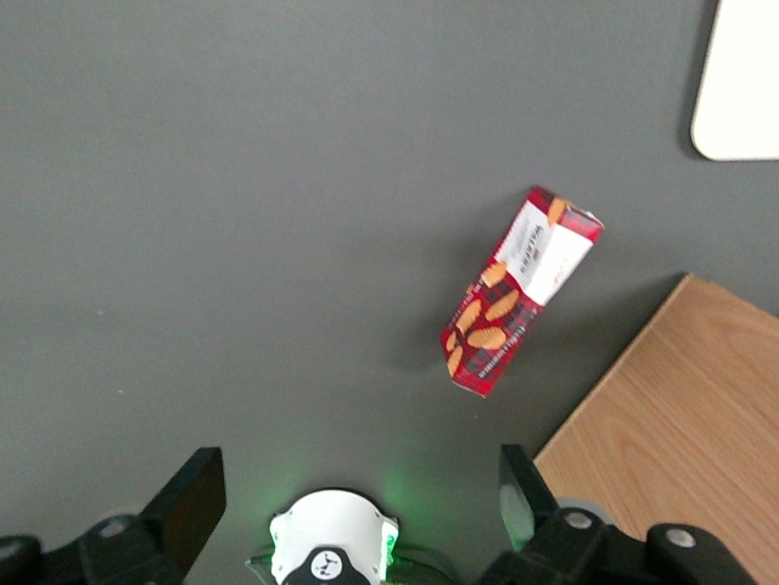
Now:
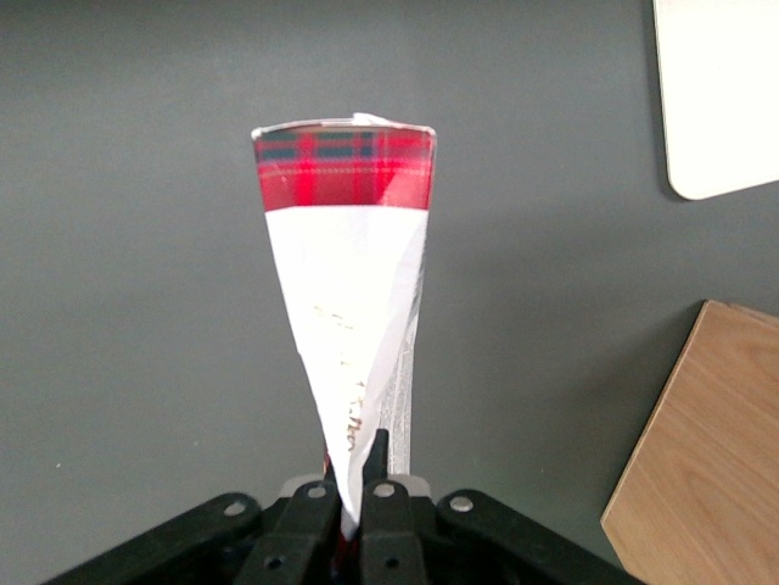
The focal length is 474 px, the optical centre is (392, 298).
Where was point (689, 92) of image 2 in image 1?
[747, 31]
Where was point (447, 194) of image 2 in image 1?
[452, 85]
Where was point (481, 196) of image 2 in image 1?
[489, 98]
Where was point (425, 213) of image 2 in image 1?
moved
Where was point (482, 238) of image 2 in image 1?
[478, 147]
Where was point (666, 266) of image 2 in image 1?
[660, 228]
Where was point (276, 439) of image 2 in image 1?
[199, 326]
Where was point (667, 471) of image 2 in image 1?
[603, 437]
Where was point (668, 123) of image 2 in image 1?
[712, 64]
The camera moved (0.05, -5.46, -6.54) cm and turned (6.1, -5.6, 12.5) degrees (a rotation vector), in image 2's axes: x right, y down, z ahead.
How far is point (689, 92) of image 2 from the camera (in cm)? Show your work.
Same point in image 1: (747, 31)
Lens distortion: small
Corrected for the turn = (747, 31) rotated by (-6.1, 5.6, -12.5) degrees = (735, 3)
Parallax in y = 3 − 92 = -89 px
Pixels from centre = 3 − 298 = -295 px
Depth = (focal length × move down − pixels from centre × move ahead) / parallax = (474 × (-5.46) − (-295) × (-6.54)) / (-89) = (-2588.04 − 1929.3) / (-89) = -4517.34 / (-89) = 50.8 cm
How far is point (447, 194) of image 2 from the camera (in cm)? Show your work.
Same point in image 1: (452, 85)
Lens distortion: small
Corrected for the turn = (452, 85) rotated by (-6.1, 5.6, -12.5) degrees = (455, 128)
Parallax in y = 128 − 194 = -66 px
Pixels from centre = 128 − 298 = -170 px
Depth = (focal length × move down − pixels from centre × move ahead) / parallax = (474 × (-5.46) − (-170) × (-6.54)) / (-66) = (-2588.04 − 1111.8) / (-66) = -3699.84 / (-66) = 56.1 cm
